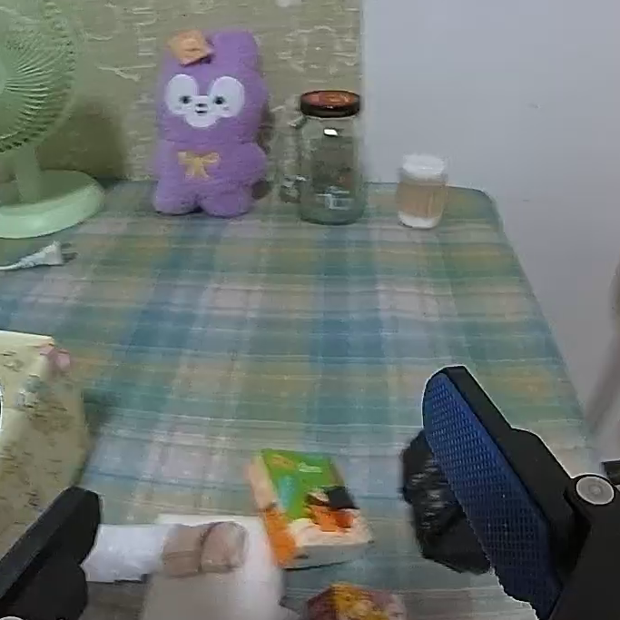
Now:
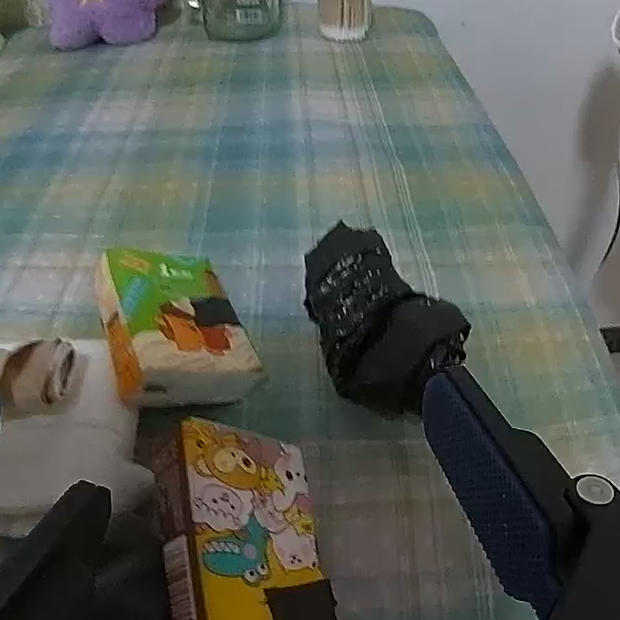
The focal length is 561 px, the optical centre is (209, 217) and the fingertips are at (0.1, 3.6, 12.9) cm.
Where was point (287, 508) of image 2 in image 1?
out of view
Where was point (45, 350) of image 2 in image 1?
[223, 530]
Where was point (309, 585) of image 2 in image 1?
out of view
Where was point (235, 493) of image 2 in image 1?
out of view
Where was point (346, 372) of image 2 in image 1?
[431, 542]
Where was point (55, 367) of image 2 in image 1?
[233, 543]
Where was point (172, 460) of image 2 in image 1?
[326, 609]
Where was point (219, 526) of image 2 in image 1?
out of view
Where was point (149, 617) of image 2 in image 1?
out of view
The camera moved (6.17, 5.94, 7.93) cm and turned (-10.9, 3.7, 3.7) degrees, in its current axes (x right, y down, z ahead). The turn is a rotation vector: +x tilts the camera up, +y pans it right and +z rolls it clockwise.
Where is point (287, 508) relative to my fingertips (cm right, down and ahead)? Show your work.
In image 1: out of view, so can't triangulate
Estimated depth ≈ 16.2 cm
Right of the camera ≈ 2.5 cm
Down from the camera ≈ 9.4 cm
From the fingertips = (right, down, depth) - fingertips = (2.5, 9.4, 16.2) - (0.1, 3.6, 12.9) = (2.4, 5.8, 3.3) cm
Between the fingers? no
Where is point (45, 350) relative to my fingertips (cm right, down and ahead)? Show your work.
In image 1: (223, 530)
Lens distortion: too large to triangulate
Estimated depth ≈ 20.3 cm
Right of the camera ≈ -6.2 cm
Down from the camera ≈ 5.1 cm
From the fingertips = (right, down, depth) - fingertips = (-6.2, 5.1, 20.3) - (0.1, 3.6, 12.9) = (-6.3, 1.5, 7.4) cm
Between the fingers? no
